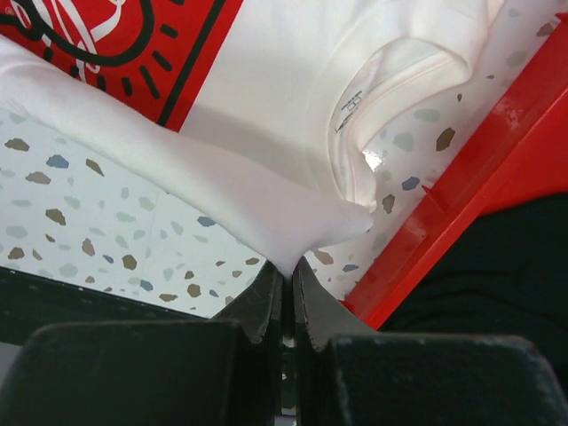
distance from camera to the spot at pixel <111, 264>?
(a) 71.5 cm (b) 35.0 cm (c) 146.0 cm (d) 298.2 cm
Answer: b
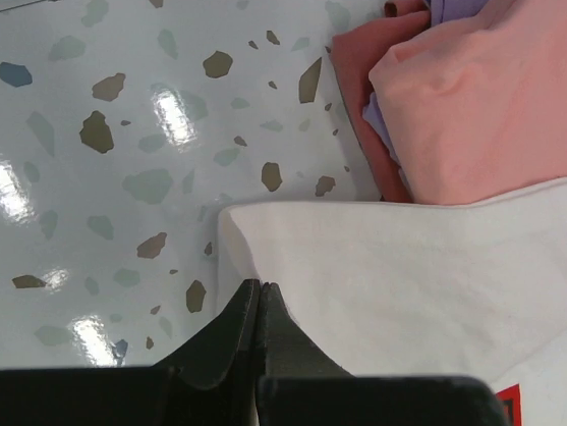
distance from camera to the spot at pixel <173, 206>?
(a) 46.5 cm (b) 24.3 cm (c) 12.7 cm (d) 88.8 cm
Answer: b
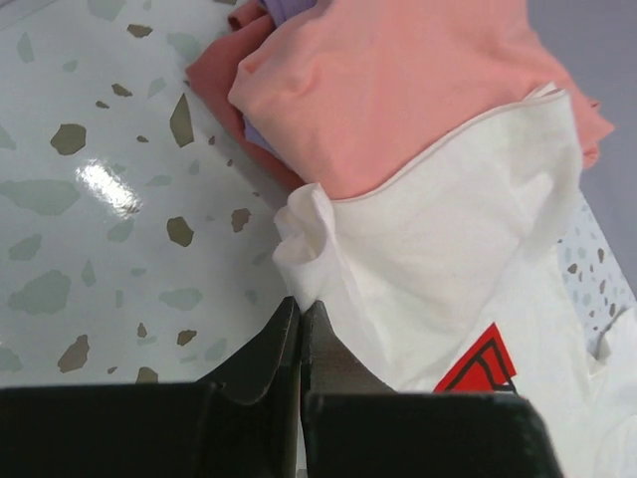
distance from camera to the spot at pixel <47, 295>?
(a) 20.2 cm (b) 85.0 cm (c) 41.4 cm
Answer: a
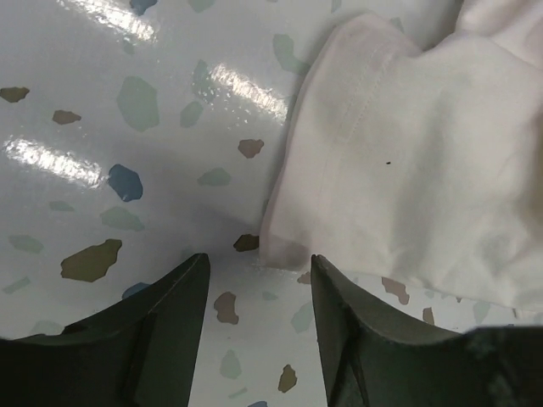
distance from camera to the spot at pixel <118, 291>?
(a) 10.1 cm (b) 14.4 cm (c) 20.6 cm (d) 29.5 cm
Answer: b
